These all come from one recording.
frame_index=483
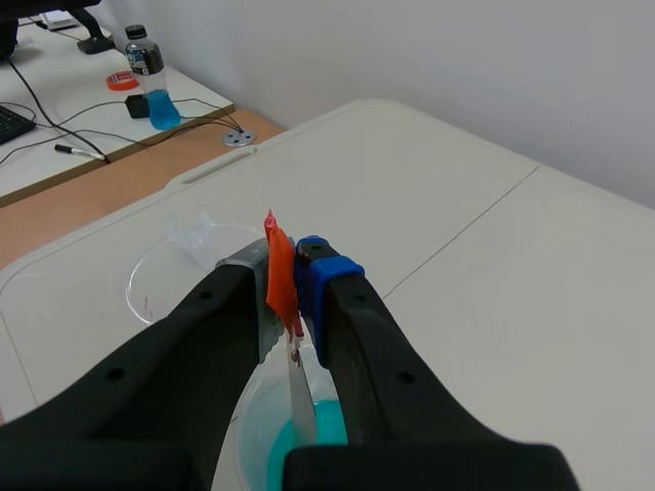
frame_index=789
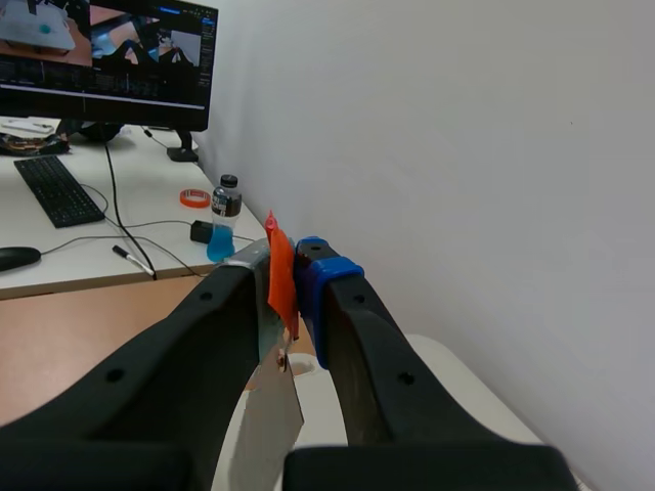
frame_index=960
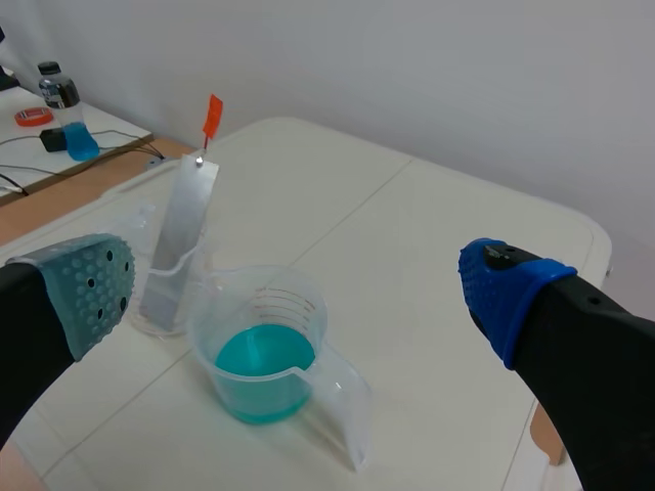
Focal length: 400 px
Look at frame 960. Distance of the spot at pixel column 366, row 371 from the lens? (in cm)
approx. 34 centimetres
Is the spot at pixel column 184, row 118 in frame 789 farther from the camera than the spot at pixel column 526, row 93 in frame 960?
yes
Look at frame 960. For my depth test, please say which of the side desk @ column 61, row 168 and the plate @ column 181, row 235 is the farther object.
the side desk
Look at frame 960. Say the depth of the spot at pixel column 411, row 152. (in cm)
approx. 68 centimetres
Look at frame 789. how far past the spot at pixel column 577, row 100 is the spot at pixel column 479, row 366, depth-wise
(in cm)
approx. 16 centimetres
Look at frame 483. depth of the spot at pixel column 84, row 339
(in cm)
approx. 32 centimetres
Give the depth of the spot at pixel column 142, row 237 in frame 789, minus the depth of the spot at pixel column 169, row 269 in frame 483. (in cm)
64 centimetres
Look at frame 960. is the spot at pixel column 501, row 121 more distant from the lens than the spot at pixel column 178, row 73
no
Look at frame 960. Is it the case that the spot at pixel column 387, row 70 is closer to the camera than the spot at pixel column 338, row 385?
no
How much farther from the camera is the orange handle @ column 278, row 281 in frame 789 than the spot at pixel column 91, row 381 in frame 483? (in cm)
5 centimetres
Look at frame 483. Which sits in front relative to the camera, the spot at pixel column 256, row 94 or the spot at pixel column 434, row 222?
the spot at pixel column 434, row 222
